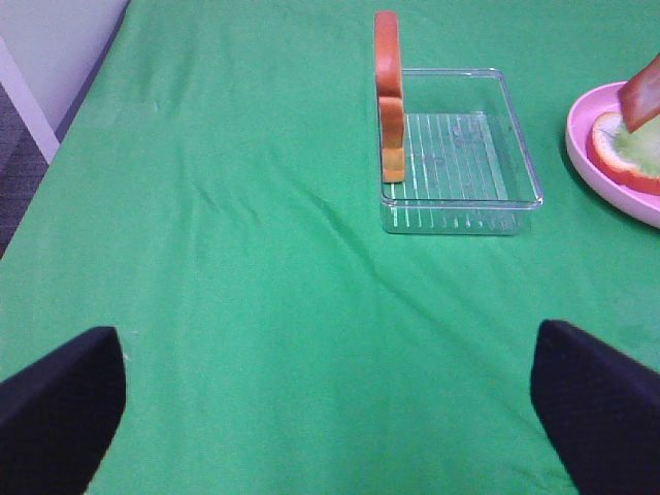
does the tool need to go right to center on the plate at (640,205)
Yes.
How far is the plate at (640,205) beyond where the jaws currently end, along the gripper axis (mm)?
314 mm.
